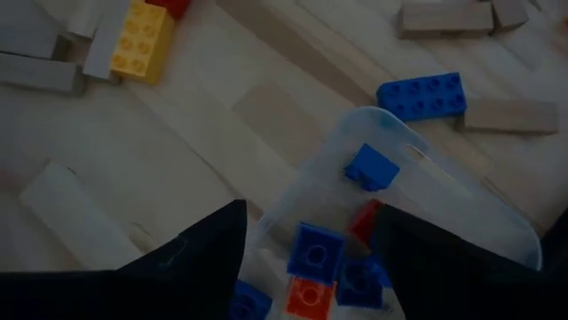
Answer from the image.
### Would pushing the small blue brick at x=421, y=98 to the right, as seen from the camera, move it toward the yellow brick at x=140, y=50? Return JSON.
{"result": "no"}

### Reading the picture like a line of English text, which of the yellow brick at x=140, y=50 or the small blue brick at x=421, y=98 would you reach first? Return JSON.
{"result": "the yellow brick"}

